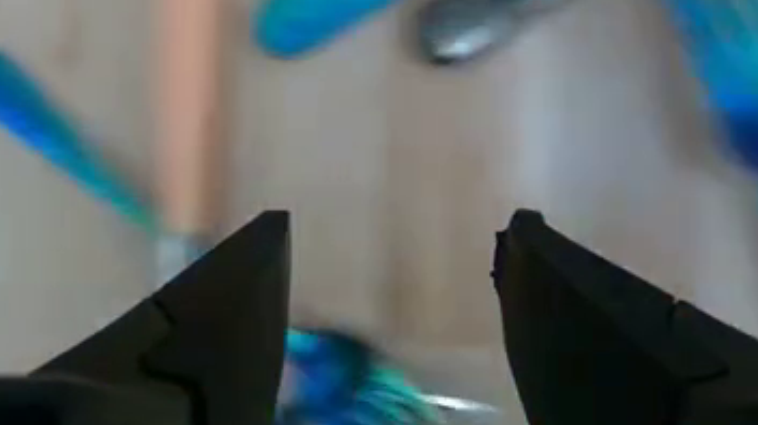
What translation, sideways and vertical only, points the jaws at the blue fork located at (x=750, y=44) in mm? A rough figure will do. Right: 103 mm; up: 11 mm
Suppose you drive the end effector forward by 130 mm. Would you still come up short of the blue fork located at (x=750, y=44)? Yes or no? No
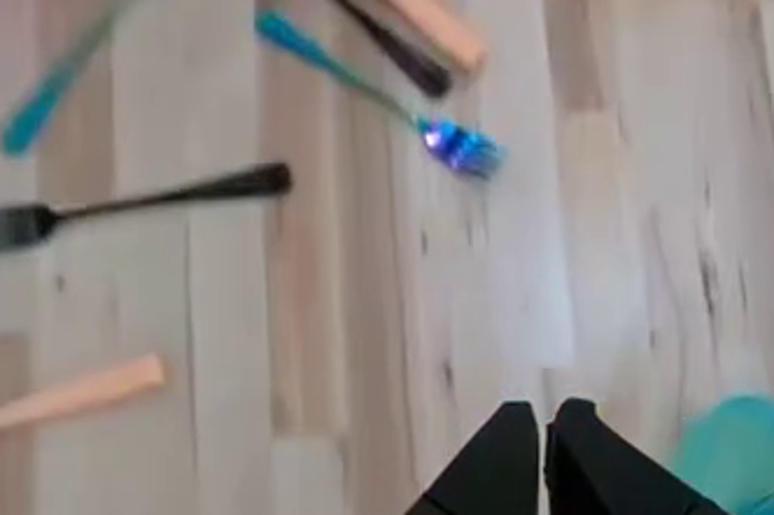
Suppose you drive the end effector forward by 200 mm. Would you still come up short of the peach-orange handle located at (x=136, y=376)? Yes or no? Yes
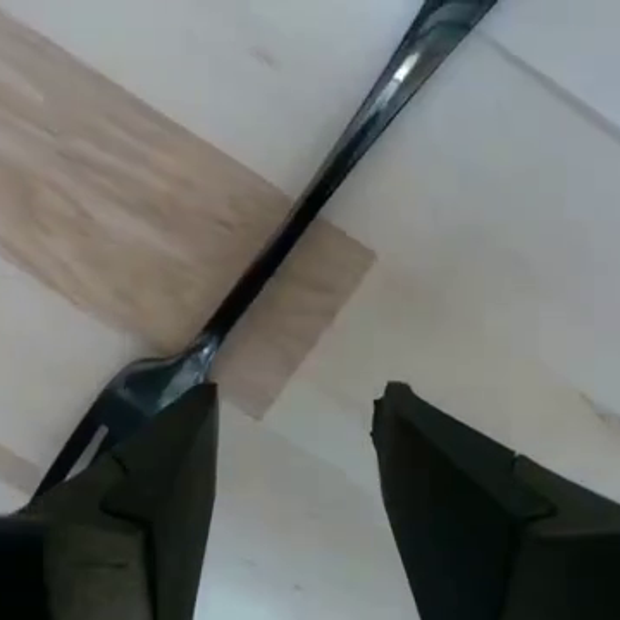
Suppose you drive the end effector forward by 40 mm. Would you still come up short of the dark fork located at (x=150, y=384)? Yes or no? No
